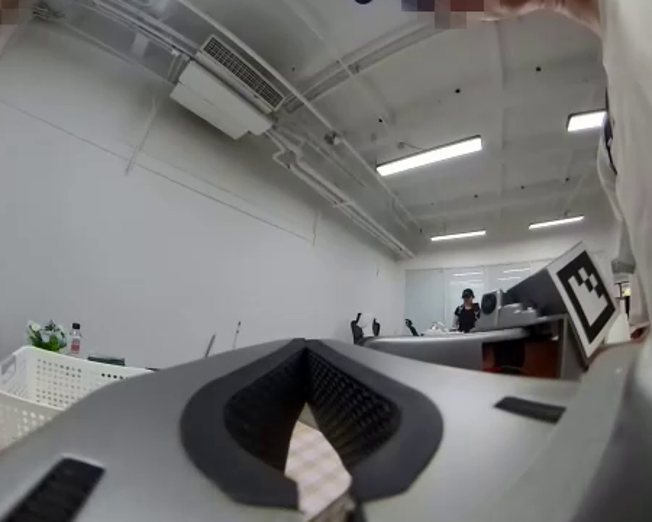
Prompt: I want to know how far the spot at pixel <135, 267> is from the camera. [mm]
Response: 1365 millimetres.

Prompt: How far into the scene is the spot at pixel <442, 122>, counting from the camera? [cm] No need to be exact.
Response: 205 centimetres.

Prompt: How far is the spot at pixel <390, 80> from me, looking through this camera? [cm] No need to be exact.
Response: 167 centimetres.

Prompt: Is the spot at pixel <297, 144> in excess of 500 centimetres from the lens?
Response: No.

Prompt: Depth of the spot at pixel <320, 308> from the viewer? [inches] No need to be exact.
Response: 127 inches.

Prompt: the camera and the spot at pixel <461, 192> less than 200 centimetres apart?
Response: No.

